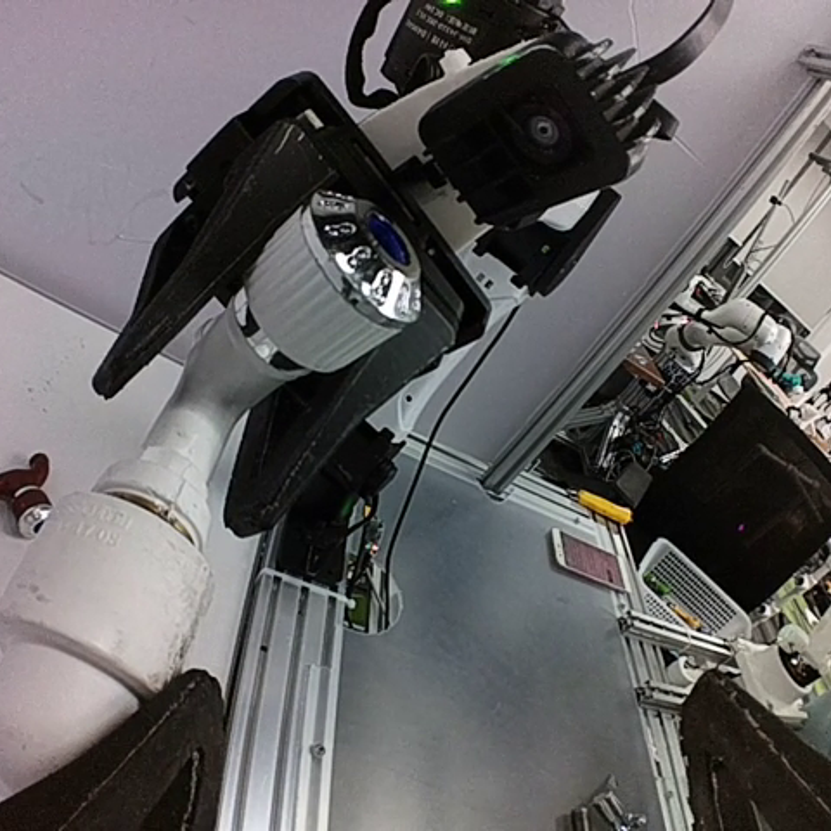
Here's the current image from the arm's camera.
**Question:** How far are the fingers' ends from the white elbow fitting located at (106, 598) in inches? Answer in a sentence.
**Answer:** From the end effector fingertips to the white elbow fitting located at (106, 598) it is 2.4 inches.

